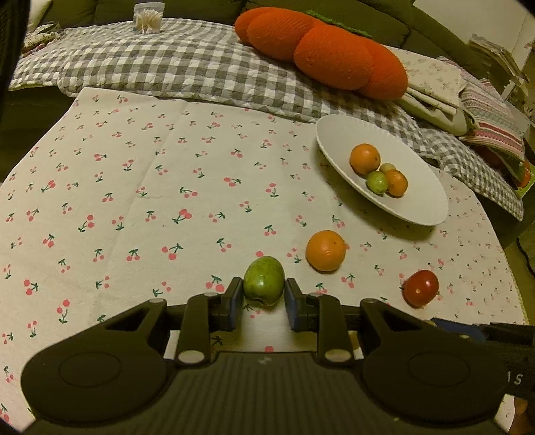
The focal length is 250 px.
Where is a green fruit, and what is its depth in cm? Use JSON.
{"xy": [264, 275], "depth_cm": 14.9}
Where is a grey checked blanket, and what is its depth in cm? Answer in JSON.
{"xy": [196, 59], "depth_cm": 31.6}
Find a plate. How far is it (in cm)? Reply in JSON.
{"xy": [424, 203], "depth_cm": 28.8}
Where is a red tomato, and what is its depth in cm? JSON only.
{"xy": [420, 289], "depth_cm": 19.6}
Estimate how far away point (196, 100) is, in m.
0.329
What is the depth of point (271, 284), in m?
0.147
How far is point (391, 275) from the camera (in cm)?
22.7
